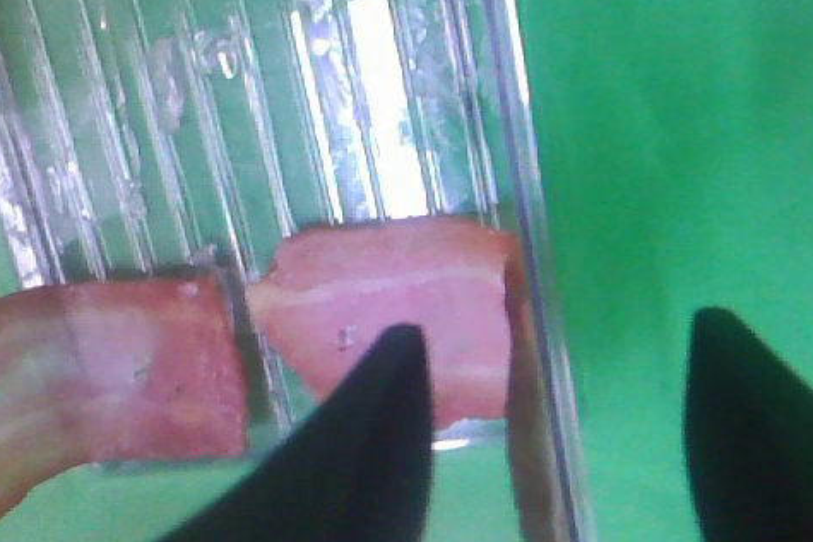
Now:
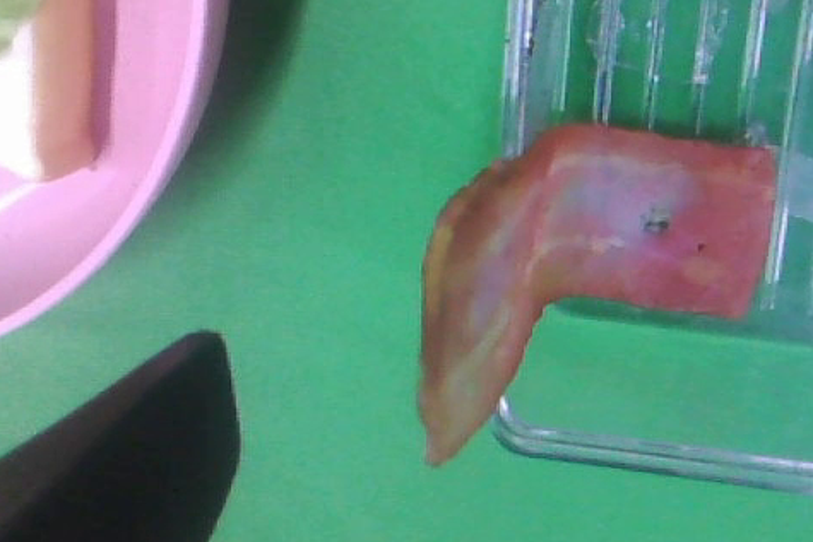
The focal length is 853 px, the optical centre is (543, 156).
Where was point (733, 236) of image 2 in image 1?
[203, 372]
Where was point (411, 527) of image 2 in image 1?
out of view
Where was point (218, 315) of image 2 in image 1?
out of view
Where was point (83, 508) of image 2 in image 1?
on the gripper
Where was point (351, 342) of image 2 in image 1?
out of view
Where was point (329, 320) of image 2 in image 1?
out of view
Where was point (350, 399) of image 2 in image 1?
out of view
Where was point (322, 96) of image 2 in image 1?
out of view
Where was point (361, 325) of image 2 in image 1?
out of view
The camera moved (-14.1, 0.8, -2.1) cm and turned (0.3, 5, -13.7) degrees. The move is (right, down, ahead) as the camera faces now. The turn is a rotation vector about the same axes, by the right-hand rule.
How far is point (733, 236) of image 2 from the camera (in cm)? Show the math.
Match in image 1: (203, 372)
Lens distortion: small
Corrected for the turn = (203, 372) rotated by (-0.3, -5, 13.7) degrees = (69, 286)
Parallax in x = 69 − 733 = -664 px
Pixels from centre = 69 − 543 = -474 px
Depth = (focal length × move right − pixels from centre × move ahead) / parallax = (853 × (-14.1) − (-474) × (-2.1)) / (-664) = (-12027.3 − 995.4) / (-664) = -13022.7 / (-664) = 19.6 cm
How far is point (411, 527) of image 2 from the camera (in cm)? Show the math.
Match in image 1: out of view, so can't triangulate
Depth by eye ≈ 23.5 cm
